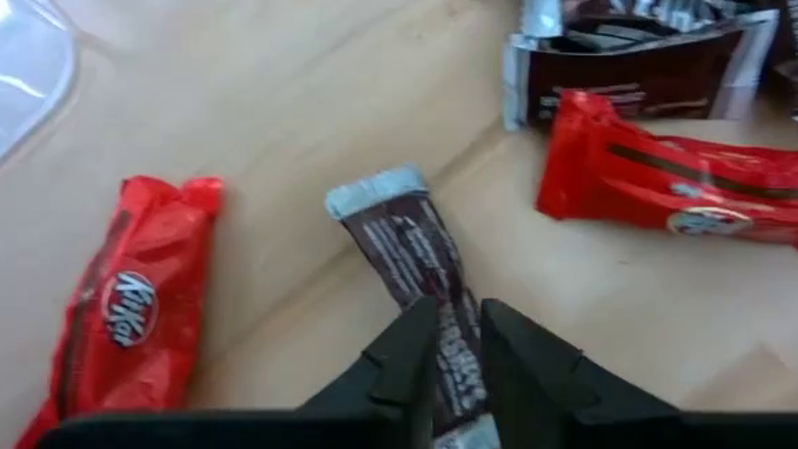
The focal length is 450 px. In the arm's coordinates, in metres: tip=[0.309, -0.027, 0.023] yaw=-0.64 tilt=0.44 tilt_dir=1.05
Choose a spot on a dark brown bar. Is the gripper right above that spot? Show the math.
Dark brown bar: pixel (413, 256)
Spot straight below the gripper: (456, 310)
Error right in the picture ≈ -0.012 m
Error up in the picture ≈ 0.016 m
Picture right, in the arm's axes = (cos(yaw), sin(yaw)) = (cos(-0.64), sin(-0.64)) = (0.802, -0.597)
Picture up, in the arm's axes = (-sin(yaw), cos(yaw)) = (0.597, 0.802)
Move = error right · picture right + error up · picture up = -0.012 · (0.802, -0.597) + 0.016 · (0.597, 0.802) = (0.000, 0.020) m
Target = tip + move = (0.309, -0.027) + (0.000, 0.020) = (0.309, -0.007) m
Length of the move = √(0.000² + 0.020²) = 0.02000 m
Lined up (within 0.02 m)? 0.02000 ≥ 0.02, so no
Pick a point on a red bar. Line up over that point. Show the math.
Red bar: pixel (122, 318)
Spot straight below the gripper: (456, 310)
Error right in the picture ≈ -0.097 m
Error up in the picture ≈ -0.002 m
Picture right, in the arm's axes = (cos(yaw), sin(yaw)) = (cos(-0.64), sin(-0.64)) = (0.802, -0.597)
Picture up, in the arm's axes = (-sin(yaw), cos(yaw)) = (0.597, 0.802)
Move = error right · picture right + error up · picture up = -0.097 · (0.802, -0.597) + (-0.002) · (0.597, 0.802) = (-0.079, 0.056) m
Target = tip + move = (0.309, -0.027) + (-0.079, 0.056) = (0.230, 0.029) m
Length of the move = √((-0.079)² + 0.056²) = 0.097 m
Lined up already (within 0.02 m)? 0.097 ≥ 0.02, so no
